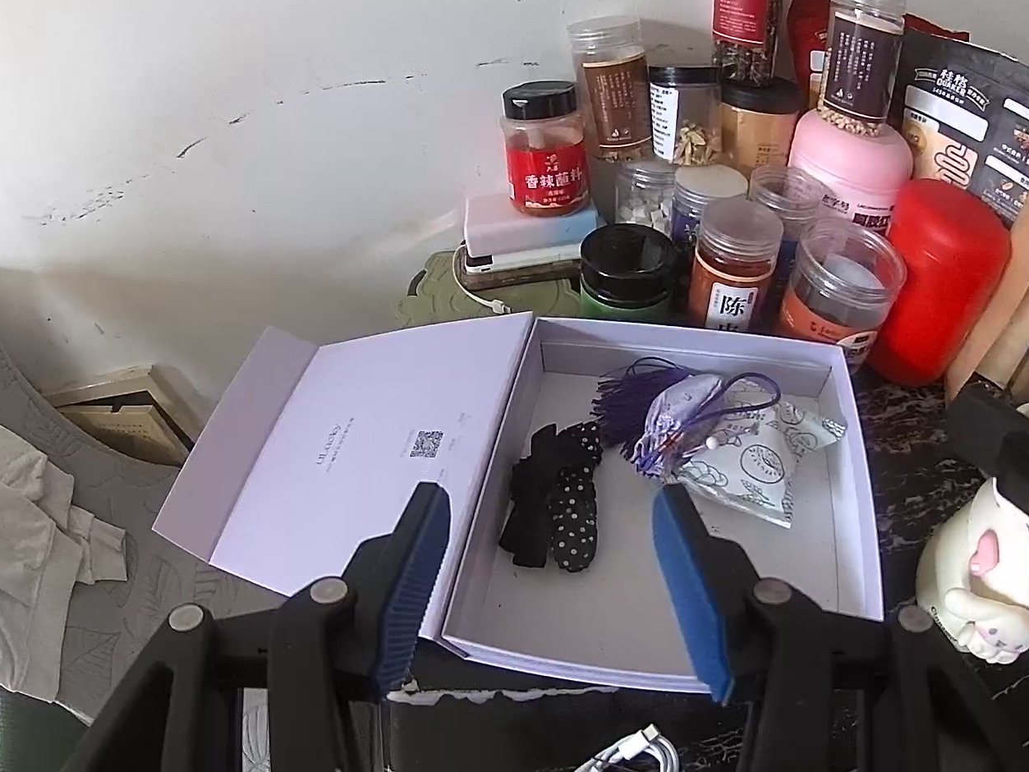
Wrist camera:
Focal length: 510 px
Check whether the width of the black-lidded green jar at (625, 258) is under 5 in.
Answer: yes
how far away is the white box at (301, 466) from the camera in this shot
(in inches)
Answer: 13.1
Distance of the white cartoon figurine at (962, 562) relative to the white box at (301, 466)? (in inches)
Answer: 17.1
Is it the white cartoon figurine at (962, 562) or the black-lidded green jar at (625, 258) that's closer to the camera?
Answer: white cartoon figurine
